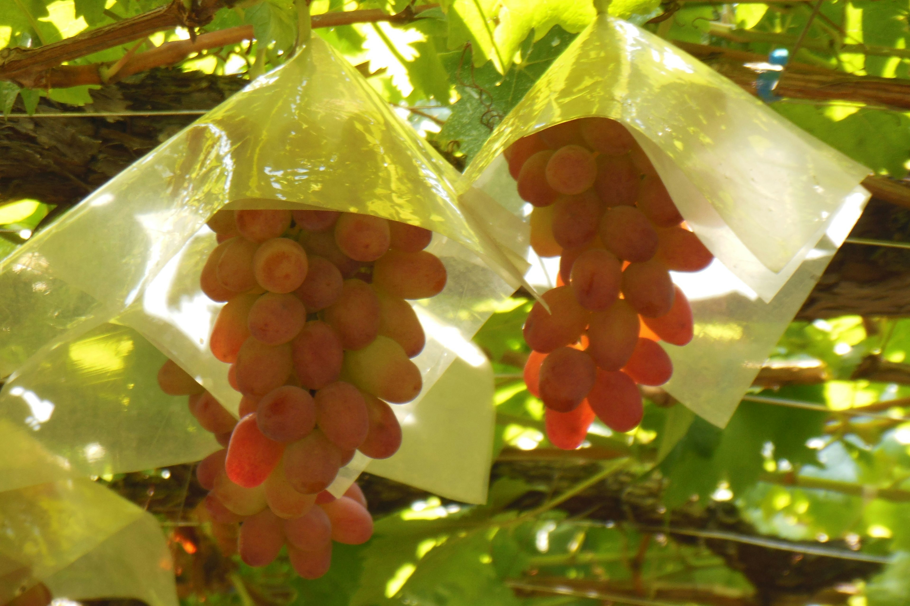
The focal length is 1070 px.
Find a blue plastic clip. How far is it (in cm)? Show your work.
Position in the image: (772, 75)
Opposite edges: (762, 100), (782, 48)
Apparent size = √((782 − 762)² + (100 − 48)²) = 56 px
True size ≈ 4.3 cm
Distance from the camera = focal length × true size / apparent size = 1070 × 4.3 / 56 = 82.2 cm
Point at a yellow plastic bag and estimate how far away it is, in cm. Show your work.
Position in the image: (709, 185)
Opposite edges: (578, 35), (793, 316)
Apparent size = √((793 − 578)² + (316 − 35)²) = 354 px
True size ≈ 23.6 cm
Distance from the camera = focal length × true size / apparent size = 1070 × 23.6 / 354 = 71.3 cm
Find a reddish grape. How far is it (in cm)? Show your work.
Position in the image: (384, 371)
Opposite edges: (348, 352), (420, 390)
Apparent size = √((420 − 348)² + (390 − 352)²) = 81 px
True size ≈ 5.4 cm
Distance from the camera = focal length × true size / apparent size = 1070 × 5.4 / 81 = 71.3 cm
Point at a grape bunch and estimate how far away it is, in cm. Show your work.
Position in the image: (306, 369)
Opposite edges: (270, 560), (333, 210)
Apparent size = √((333 − 270)² + (560 − 210)²) = 356 px
True size ≈ 23.6 cm
Distance from the camera = focal length × true size / apparent size = 1070 × 23.6 / 356 = 70.9 cm
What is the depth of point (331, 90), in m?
0.712
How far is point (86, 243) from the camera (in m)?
0.703
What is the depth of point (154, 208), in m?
0.711
